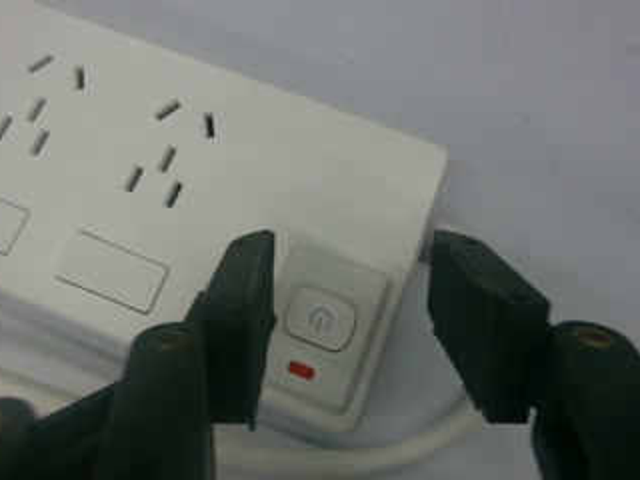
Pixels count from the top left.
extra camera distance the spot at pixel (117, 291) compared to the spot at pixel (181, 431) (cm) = 6.4
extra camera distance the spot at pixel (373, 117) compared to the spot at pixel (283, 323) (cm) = 4.1
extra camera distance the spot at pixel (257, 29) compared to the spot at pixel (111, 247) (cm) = 4.4
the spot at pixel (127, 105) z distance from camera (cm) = 12.9
